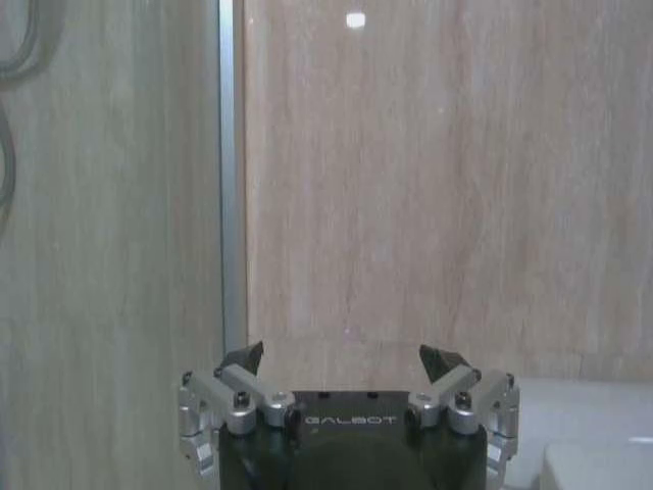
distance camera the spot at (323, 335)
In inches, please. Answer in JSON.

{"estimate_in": 19.5}

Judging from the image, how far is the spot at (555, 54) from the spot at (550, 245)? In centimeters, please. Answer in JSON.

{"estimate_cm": 20.9}

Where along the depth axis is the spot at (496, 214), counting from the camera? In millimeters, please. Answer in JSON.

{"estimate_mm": 451}

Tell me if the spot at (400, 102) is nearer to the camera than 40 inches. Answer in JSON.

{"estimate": true}

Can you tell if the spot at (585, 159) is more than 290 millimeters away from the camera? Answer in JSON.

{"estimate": true}

